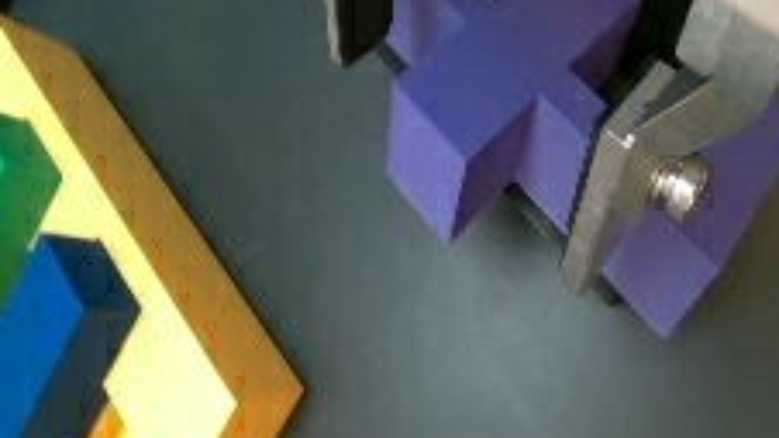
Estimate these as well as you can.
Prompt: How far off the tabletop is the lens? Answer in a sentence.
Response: The camera is at 23.5 cm.

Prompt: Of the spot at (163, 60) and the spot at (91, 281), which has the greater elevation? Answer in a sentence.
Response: It's the spot at (91, 281).

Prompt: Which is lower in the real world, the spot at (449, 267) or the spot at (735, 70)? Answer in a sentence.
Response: It's the spot at (449, 267).

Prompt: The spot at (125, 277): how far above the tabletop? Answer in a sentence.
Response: It's 5.3 cm up.

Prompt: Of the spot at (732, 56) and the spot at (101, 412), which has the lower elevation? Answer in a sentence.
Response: It's the spot at (101, 412).

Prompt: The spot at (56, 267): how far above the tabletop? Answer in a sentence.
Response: Its height is 8.1 cm.

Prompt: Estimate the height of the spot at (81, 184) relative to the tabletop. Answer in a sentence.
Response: It's 5.4 cm up.

